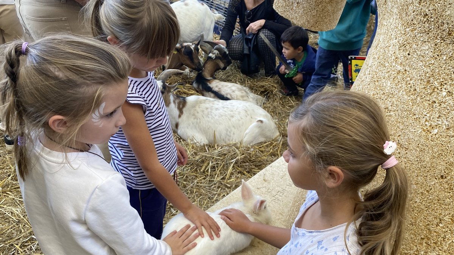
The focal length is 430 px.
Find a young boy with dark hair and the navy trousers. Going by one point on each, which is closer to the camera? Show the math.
Young boy with dark hair: pixel (296, 60), depth ≈ 327.9 cm
Navy trousers: pixel (327, 68), depth ≈ 296.9 cm
Compare the depths: 296.9 < 327.9
Closer: navy trousers
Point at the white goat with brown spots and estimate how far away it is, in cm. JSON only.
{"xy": [215, 118], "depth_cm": 282.9}
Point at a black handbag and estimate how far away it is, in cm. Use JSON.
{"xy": [250, 54], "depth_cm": 354.9}
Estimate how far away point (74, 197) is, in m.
1.331
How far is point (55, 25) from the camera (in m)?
2.028
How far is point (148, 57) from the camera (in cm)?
154.5
